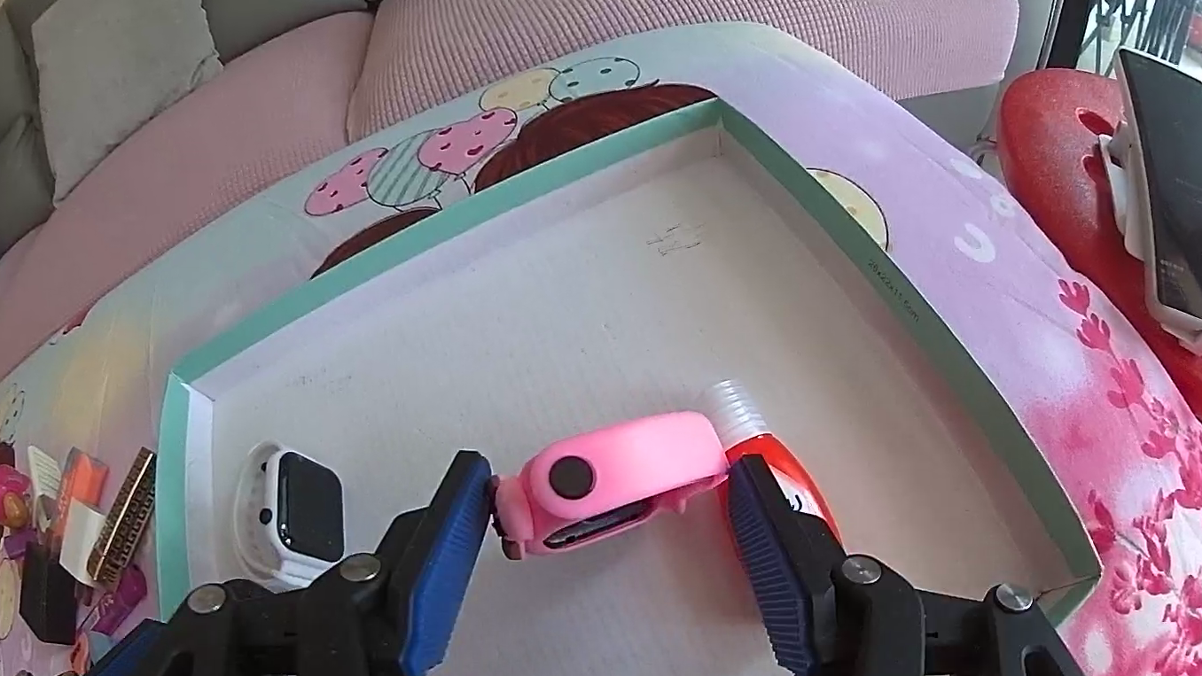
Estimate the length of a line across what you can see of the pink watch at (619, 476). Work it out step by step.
Actual size ≈ 4.9 cm
Endpoints: (494, 518), (720, 443)
Size in the image = √((720 - 494)² + (518 - 443)²) = 238 px
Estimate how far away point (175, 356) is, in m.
0.252
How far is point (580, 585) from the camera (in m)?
0.150
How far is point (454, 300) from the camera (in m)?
0.222
